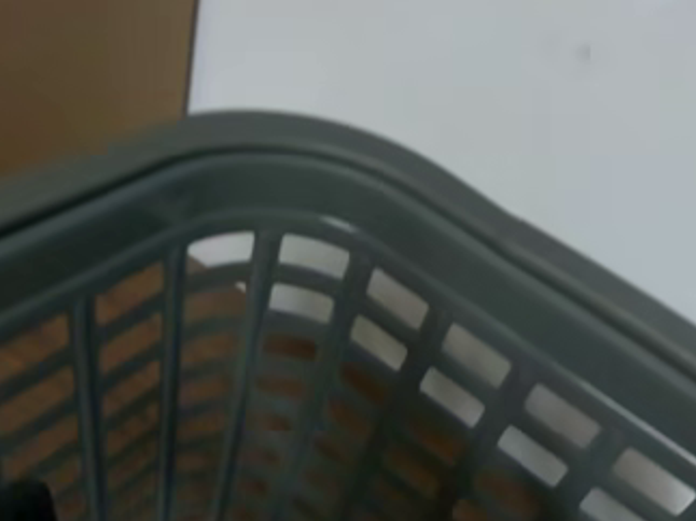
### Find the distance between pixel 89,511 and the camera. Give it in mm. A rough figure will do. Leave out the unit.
277

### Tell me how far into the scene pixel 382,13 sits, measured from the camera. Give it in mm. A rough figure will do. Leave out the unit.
414

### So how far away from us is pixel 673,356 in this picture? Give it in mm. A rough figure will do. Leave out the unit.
205

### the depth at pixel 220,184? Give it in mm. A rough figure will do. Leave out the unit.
239

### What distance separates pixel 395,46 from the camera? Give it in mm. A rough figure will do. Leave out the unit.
418

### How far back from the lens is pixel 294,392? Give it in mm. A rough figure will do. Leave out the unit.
303

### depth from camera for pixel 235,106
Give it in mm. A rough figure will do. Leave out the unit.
514

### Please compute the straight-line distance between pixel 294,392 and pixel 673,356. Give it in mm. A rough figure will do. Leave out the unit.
158

